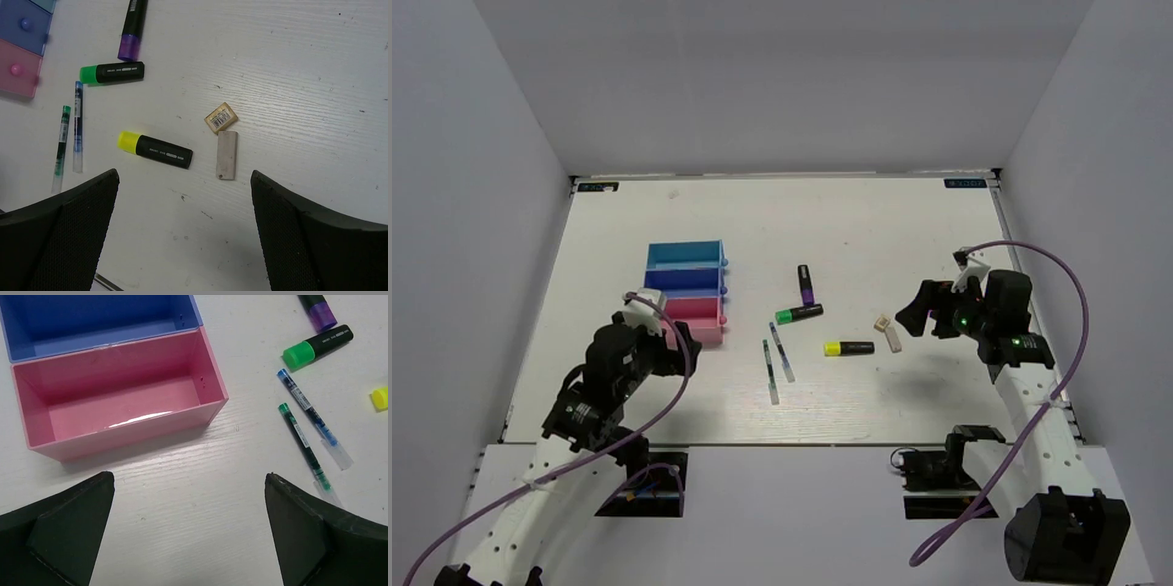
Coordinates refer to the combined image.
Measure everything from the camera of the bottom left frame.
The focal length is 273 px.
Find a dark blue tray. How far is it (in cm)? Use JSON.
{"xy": [23, 349], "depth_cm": 25.6}
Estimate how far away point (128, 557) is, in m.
0.268
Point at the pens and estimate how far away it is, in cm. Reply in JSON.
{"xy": [308, 411], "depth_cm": 32.6}
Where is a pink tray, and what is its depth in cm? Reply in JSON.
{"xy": [126, 428], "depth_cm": 23.3}
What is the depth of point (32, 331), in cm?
28.3
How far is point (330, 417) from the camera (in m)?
0.336
